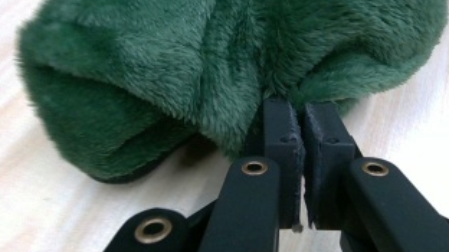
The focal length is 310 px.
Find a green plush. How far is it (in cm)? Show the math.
Pixel: (236, 20)
Edges: (19, 54), (429, 54)
Span in the image = 429 - 19 = 410 px
Actual span ≈ 12.0 cm
Distance = focal length · actual span / span in the image = 310 · 12.0 / 410 = 9.1 cm
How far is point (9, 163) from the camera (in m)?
0.13
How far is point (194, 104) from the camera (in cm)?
9.2
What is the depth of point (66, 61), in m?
0.10
